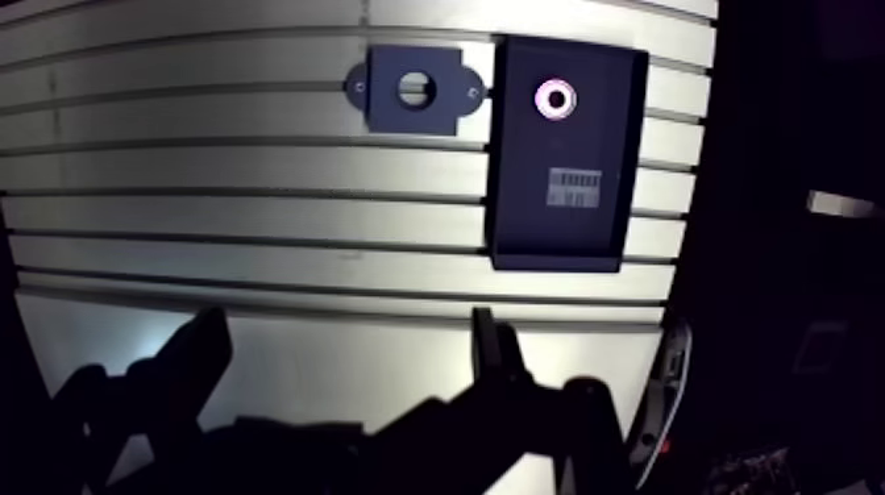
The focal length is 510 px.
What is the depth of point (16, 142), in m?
0.42
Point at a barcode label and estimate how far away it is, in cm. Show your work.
Location: (573, 184)
Opposite edges: (573, 207), (575, 169)
Apparent size = sqrt((575 - 573)**2 + (207 - 169)**2) = 38 px
True size ~ 3.6 cm
Distance from the camera = focal length * true size / apparent size = 510 * 3.6 / 38 = 48.3 cm
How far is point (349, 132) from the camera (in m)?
0.44
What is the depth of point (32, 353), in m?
0.53
